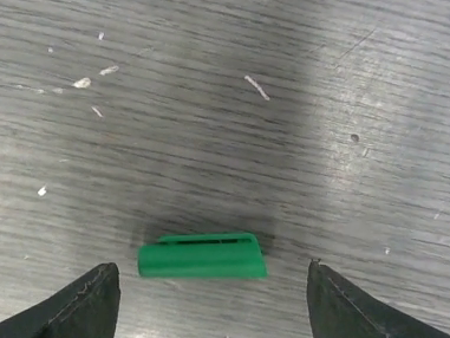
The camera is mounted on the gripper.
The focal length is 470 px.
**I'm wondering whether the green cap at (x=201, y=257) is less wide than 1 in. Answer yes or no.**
yes

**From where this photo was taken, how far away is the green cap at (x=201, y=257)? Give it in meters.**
0.148 m

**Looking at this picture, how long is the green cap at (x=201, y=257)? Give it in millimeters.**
41 mm

